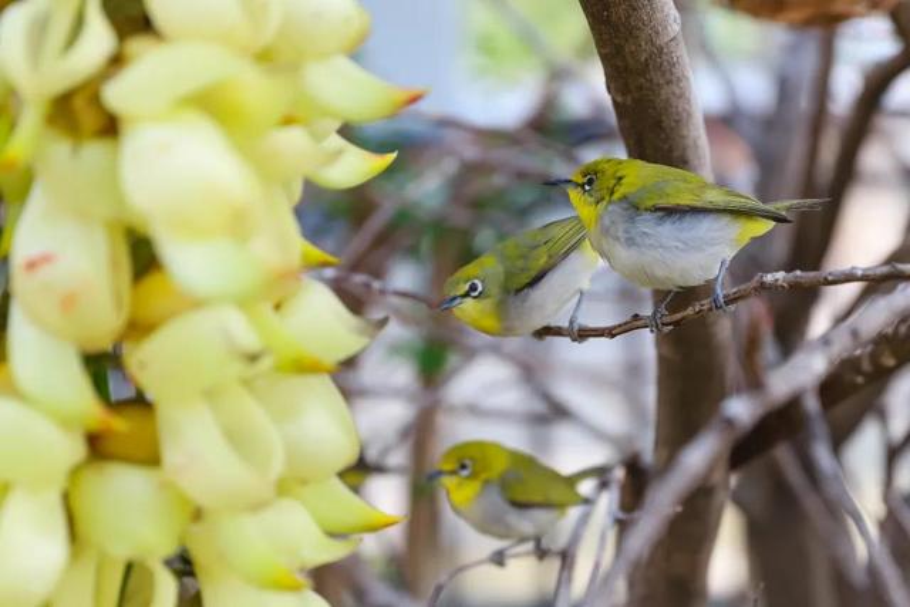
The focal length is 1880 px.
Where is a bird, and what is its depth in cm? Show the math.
Pixel: (667, 223)
Endpoints: (545, 184), (818, 206)
Size in the image = sqrt((818 - 545)^2 + (206 - 184)^2) = 274 px
Physical size ≈ 10.5 cm
Distance from the camera = focal length * physical size / size in the image = 1880 * 10.5 / 274 = 72.0 cm
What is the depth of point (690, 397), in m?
0.696
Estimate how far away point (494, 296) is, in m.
0.891
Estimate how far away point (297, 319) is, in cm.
40.3
